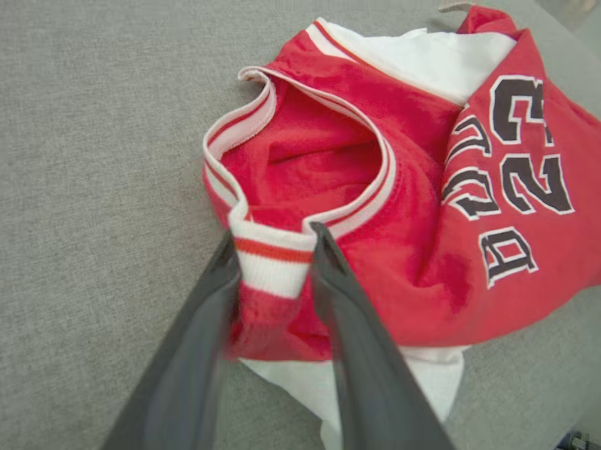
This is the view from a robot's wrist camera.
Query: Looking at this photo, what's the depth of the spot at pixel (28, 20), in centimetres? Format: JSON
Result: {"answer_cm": 16.5}
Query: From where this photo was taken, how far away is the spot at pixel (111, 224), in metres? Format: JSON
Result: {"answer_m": 0.133}
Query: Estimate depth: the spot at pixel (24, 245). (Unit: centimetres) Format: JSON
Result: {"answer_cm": 11.8}
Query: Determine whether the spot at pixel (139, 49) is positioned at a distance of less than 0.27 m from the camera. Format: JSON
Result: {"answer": true}
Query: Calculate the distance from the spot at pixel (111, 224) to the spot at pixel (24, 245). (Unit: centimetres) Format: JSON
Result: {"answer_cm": 3.6}
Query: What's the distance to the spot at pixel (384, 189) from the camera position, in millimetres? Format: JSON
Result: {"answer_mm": 139}
